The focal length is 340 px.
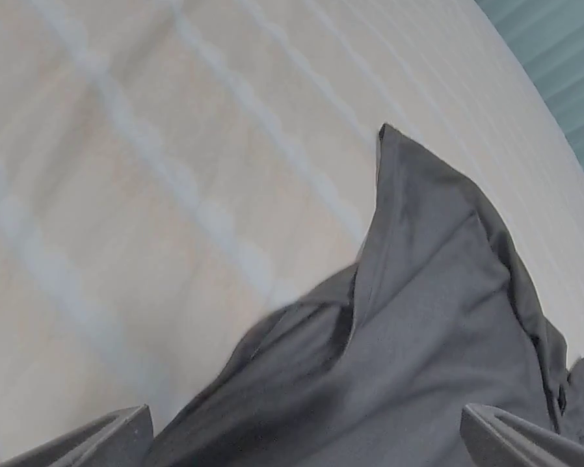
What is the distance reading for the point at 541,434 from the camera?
2.27 inches

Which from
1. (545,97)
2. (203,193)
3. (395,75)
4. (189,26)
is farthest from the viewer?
(545,97)

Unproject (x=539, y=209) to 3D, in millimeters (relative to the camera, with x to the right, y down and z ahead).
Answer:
(405, -44, 475)

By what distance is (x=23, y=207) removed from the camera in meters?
0.126

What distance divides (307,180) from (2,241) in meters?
0.171

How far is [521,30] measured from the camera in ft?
3.687

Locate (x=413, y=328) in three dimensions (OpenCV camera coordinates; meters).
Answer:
(0.082, 0.064, 0.214)

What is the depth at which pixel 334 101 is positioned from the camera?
0.261 metres

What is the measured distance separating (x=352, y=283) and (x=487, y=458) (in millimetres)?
134

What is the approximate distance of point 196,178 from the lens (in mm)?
178

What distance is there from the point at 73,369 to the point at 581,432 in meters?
0.567

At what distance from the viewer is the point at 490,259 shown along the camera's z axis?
288 mm

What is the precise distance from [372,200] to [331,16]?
0.212 m

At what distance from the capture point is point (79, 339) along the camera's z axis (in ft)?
0.410

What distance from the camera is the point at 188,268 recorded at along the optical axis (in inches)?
6.31

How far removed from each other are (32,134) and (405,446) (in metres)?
0.269

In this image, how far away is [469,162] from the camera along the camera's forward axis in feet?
1.192

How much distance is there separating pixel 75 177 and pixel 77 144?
0.018 m

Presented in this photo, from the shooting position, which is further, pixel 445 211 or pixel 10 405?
pixel 445 211

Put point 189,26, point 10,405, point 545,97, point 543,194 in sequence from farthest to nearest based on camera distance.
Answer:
point 545,97 > point 543,194 > point 189,26 > point 10,405

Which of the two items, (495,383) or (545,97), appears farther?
(545,97)

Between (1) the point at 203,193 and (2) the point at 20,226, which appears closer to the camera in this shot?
(2) the point at 20,226

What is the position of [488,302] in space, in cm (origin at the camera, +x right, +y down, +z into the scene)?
(18.1, 6.2, 27.9)
